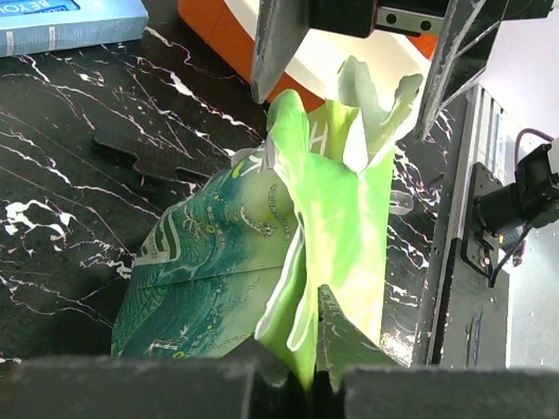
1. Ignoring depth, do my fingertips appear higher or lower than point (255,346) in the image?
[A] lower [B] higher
[B] higher
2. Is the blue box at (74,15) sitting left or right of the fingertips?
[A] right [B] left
[B] left
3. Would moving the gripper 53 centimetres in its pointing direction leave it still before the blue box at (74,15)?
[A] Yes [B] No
[B] No
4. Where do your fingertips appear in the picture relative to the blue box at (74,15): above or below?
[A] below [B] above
[A] below
